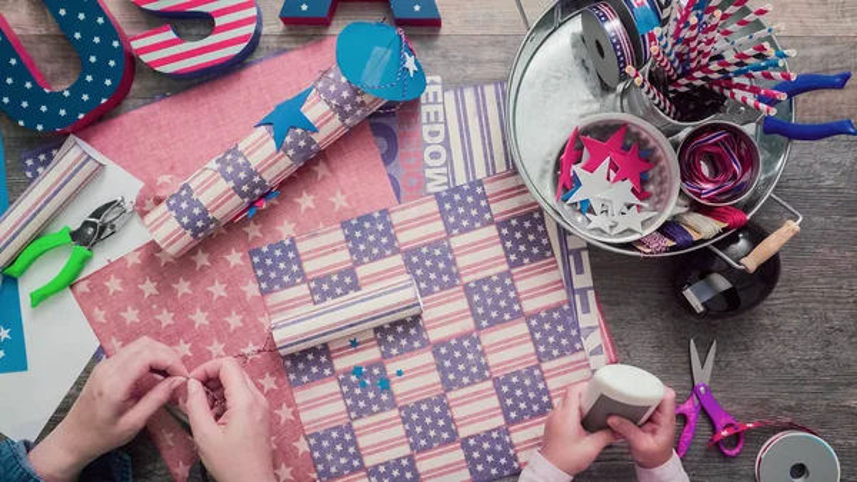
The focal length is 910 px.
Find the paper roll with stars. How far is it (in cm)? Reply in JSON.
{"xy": [292, 135], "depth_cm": 92.2}
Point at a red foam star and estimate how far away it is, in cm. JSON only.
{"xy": [567, 165], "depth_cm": 90.6}
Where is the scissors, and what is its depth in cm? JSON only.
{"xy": [704, 404], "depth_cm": 96.8}
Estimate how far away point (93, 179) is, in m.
0.965
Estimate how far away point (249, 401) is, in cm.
89.8
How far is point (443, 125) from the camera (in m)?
0.978
